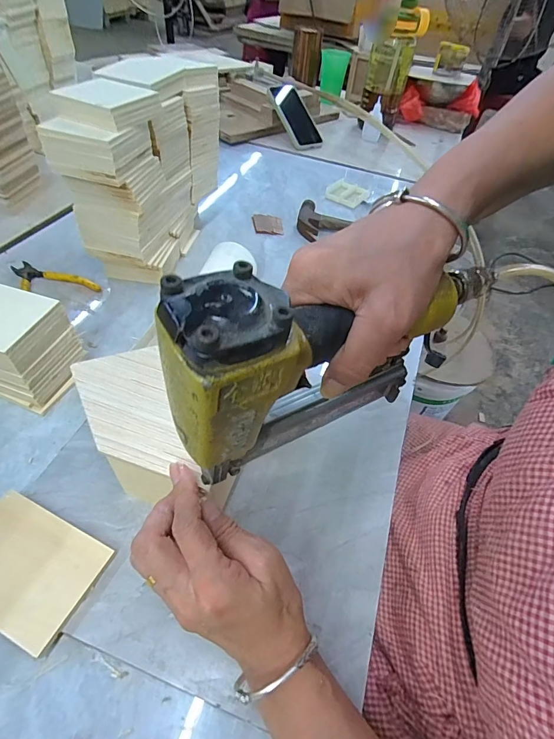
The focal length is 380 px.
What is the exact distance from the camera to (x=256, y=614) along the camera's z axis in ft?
0.72

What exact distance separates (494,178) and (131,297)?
0.44m

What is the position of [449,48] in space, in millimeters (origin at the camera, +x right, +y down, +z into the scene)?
(449, -834, 992)

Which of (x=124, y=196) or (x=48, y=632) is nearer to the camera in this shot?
(x=48, y=632)

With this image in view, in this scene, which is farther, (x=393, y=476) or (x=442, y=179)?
(x=393, y=476)

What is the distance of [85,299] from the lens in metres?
0.50

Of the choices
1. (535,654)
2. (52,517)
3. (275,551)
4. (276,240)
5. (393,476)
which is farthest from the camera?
(276,240)

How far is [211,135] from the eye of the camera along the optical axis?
1.814 feet

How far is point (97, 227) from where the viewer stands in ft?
1.54

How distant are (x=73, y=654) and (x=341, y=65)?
135.8 cm

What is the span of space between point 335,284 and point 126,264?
1.314 ft

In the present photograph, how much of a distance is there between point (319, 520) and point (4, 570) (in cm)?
24.2

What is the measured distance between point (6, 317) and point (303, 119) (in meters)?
0.85

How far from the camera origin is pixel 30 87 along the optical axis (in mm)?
737

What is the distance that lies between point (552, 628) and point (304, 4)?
7.156 feet

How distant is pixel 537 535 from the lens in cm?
19.8

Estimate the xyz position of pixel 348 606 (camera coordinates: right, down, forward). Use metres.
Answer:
(0.054, 0.179, 0.290)

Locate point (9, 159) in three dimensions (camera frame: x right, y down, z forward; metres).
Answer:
(-0.416, -0.326, 0.594)

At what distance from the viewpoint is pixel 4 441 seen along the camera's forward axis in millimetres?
364

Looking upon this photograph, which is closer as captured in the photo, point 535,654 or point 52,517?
point 535,654

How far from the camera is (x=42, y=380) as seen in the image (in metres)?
0.37

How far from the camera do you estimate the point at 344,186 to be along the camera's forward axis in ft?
2.54

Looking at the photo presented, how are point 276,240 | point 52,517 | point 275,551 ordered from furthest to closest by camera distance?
point 276,240, point 52,517, point 275,551
